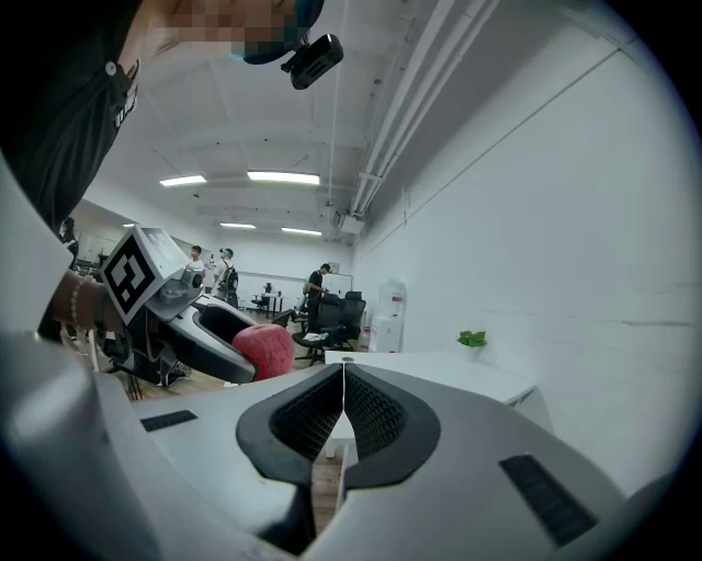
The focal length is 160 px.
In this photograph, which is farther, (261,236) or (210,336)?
(261,236)

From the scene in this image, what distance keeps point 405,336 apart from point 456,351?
31.03 inches

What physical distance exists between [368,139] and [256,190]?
269.2 centimetres

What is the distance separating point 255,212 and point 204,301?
514.0 centimetres

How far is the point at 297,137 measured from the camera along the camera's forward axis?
2.099 m

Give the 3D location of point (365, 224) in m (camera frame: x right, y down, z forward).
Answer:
(0.366, -1.436, 4.212)

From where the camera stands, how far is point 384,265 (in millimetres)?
2680

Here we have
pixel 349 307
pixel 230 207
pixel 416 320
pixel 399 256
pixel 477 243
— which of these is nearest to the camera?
pixel 477 243

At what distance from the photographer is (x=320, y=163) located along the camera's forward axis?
2.689m

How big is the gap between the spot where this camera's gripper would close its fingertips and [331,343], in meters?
2.108

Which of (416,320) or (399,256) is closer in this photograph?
(416,320)

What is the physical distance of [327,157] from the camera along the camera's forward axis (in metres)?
2.540

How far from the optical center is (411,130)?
123.1 cm

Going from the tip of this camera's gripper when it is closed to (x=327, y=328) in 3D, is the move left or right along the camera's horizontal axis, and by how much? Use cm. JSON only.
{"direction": "left", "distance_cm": 30.7}

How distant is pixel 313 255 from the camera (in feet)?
15.548

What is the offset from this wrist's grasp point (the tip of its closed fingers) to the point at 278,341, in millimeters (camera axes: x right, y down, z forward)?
(-75, 17, 62)

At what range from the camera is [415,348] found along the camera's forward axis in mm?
1538

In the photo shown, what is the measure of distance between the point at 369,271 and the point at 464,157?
2659 millimetres

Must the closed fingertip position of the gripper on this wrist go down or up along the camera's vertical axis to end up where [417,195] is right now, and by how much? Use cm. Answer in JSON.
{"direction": "up", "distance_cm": 105.9}

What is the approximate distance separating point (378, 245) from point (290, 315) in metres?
2.033

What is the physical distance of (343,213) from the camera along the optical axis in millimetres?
3555

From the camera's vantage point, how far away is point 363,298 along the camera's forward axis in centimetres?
362.7

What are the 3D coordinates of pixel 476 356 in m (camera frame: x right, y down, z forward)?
(0.762, 0.479, 0.812)

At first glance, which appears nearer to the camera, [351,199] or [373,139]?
[373,139]

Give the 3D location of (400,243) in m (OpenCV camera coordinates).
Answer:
(0.662, -0.470, 2.153)

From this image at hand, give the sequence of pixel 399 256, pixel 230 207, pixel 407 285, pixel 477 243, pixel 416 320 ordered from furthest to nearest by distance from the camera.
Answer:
pixel 230 207 → pixel 399 256 → pixel 407 285 → pixel 416 320 → pixel 477 243

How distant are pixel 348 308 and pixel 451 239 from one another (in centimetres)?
185.9
